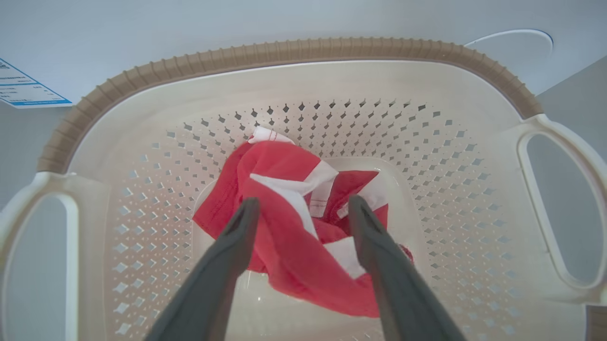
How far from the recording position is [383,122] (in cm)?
19.0

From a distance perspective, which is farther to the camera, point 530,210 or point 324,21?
point 324,21

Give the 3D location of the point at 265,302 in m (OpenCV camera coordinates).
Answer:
(-0.035, 0.131, 0.221)

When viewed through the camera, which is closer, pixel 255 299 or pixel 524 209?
pixel 524 209

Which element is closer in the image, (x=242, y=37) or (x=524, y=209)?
(x=524, y=209)

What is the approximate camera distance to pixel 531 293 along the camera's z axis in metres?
0.119

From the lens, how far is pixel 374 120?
19.1 cm

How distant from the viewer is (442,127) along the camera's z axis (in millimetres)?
158

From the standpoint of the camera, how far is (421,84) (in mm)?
148

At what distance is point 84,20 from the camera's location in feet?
0.458

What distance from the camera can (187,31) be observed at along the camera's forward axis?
0.511ft

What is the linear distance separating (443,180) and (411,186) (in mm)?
33

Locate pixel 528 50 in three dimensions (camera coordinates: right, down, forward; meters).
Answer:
(0.192, -0.098, 0.187)

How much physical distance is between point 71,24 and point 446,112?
0.823 ft

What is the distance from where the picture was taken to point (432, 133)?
6.53 inches

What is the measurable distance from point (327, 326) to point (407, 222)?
0.386 ft

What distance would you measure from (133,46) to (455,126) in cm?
23.2

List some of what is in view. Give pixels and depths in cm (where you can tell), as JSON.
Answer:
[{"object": "blue label", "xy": [24, 90]}, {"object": "clothes", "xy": [289, 246]}, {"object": "basket", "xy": [451, 157], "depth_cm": 16.1}]
